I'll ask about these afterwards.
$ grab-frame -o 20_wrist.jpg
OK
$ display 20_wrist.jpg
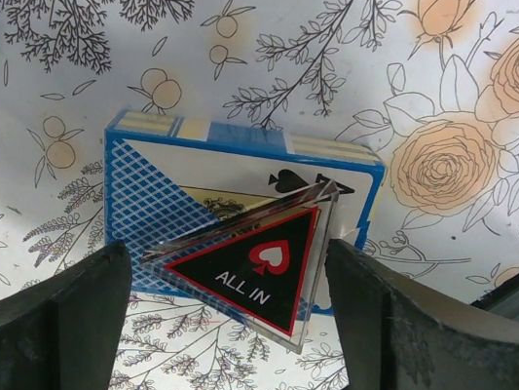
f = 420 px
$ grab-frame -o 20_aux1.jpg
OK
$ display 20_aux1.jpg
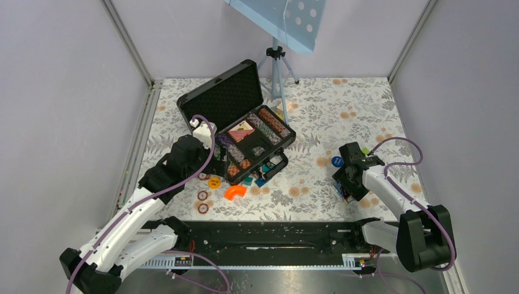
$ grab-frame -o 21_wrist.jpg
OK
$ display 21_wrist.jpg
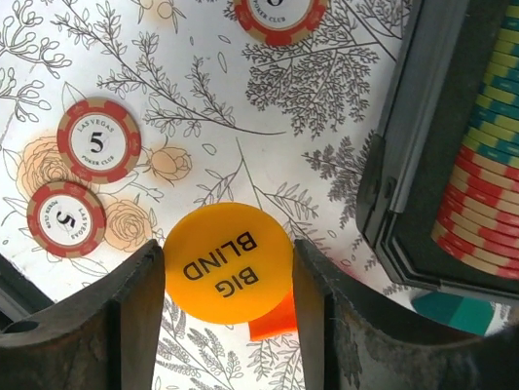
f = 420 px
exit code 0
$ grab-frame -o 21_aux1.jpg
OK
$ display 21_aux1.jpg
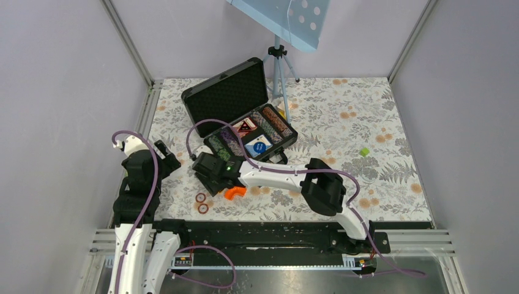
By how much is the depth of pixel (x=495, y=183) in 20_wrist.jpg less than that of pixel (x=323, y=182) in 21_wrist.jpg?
0.036 m
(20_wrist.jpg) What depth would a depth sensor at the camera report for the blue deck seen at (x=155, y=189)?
roughly 0.137 m
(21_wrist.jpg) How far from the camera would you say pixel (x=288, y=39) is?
roughly 0.181 m
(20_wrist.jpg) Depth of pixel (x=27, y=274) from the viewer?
roughly 0.179 m
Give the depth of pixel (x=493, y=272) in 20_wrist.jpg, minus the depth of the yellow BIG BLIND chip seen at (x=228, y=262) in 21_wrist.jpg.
0.039 m
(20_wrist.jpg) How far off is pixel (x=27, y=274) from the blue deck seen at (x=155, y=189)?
roughly 0.088 m
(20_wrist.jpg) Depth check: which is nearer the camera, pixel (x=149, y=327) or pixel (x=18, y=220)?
pixel (x=18, y=220)
